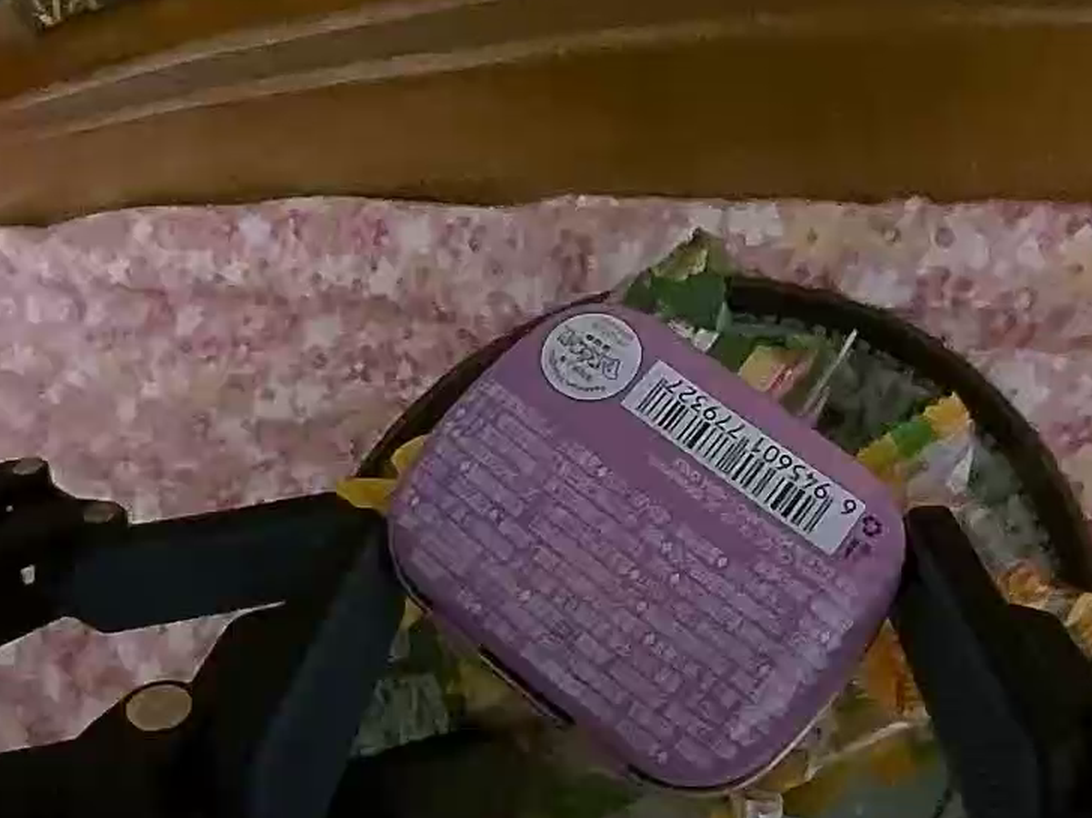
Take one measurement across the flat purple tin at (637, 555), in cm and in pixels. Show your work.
Physical span ≈ 4.6 cm
Opposite edges: (528, 697), (764, 393)
Span in pixels = √((764 − 528)² + (697 − 393)²) = 385 px
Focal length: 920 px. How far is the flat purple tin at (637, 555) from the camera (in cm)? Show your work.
Depth = focal length × physical span / span in pixels = 920 × 4.6 / 385 = 11.0 cm
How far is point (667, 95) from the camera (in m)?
0.191
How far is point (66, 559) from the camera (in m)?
0.124
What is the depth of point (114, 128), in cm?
26.3
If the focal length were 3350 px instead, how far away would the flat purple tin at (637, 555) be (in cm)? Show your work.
Depth = focal length × physical span / span in pixels = 3350 × 4.6 / 385 = 40.0 cm
